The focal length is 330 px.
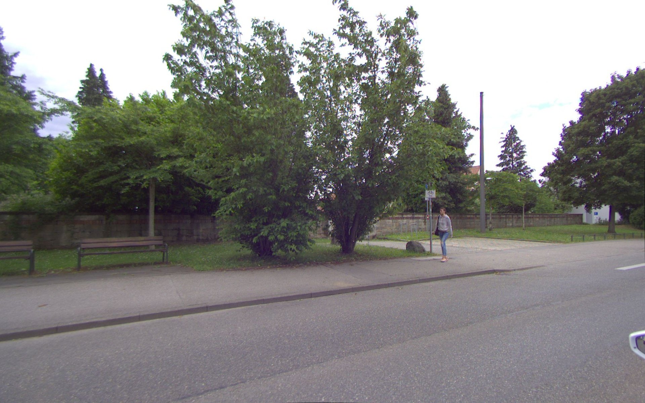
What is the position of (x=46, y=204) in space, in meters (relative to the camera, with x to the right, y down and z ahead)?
(-11.44, 0.02, 13.58)

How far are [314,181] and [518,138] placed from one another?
1244 inches

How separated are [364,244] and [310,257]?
4.38m

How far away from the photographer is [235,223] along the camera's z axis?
931 cm

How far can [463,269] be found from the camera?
9.10m

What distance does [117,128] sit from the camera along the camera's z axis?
1196 centimetres

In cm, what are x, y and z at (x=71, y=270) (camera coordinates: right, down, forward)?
(-634, 159, 826)

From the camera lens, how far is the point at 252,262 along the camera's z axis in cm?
928

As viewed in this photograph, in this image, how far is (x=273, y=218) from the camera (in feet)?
31.6

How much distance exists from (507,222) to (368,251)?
2422 cm

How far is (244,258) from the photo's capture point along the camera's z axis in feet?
32.0

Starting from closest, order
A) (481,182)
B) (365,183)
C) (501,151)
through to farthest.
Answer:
(365,183), (481,182), (501,151)

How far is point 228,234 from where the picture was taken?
30.9 feet

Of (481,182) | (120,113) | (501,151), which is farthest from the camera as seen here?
(501,151)

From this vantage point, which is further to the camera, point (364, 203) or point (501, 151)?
point (501, 151)

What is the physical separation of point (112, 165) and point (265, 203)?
210 inches

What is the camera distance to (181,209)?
49.5 ft

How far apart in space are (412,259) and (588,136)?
887 inches

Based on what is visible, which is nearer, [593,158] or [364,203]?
[364,203]

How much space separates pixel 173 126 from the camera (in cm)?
1171

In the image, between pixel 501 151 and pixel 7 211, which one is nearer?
pixel 7 211

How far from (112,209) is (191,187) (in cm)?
354

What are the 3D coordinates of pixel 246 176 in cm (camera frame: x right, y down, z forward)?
(-213, -72, 894)
